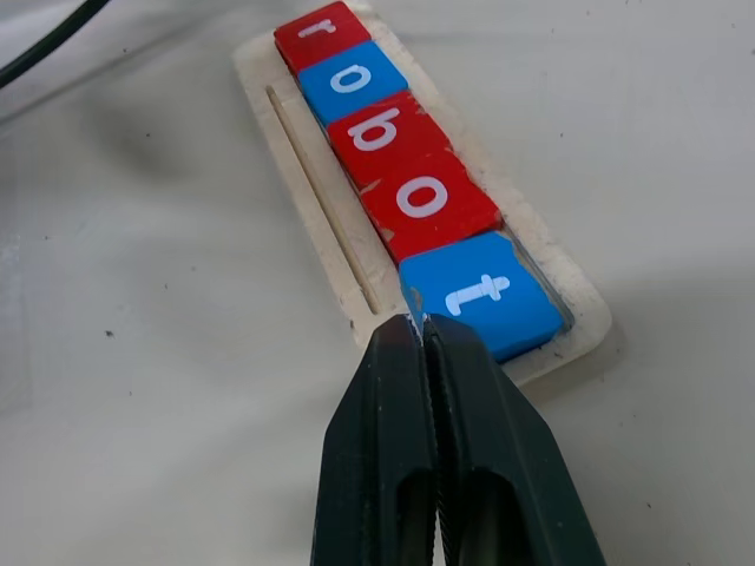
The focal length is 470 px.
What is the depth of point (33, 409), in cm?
13.4
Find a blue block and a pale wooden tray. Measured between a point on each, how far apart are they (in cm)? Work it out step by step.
Blue block: at (473, 282), depth ~ 11.7 cm
Pale wooden tray: at (360, 270), depth ~ 13.5 cm
Difference across the image ~ 2.9 cm
Depth difference = 13.5 - 11.7 = 1.8 cm
Total distance = sqrt(difference across the image**2 + depth difference**2) = sqrt(2.9**2 + 1.8**2) = 3.4 cm
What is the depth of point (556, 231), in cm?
13.2
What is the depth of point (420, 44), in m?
0.177
